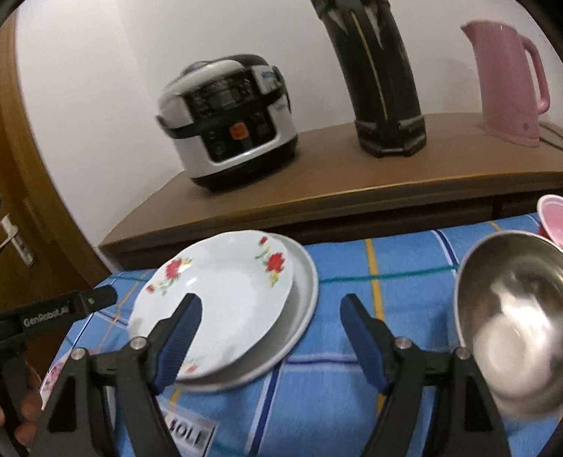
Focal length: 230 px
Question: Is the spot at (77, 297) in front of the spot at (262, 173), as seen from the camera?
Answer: yes

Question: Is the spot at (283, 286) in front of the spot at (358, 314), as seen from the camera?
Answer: no

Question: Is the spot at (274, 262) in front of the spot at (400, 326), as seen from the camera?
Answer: no

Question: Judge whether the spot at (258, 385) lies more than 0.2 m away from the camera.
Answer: no

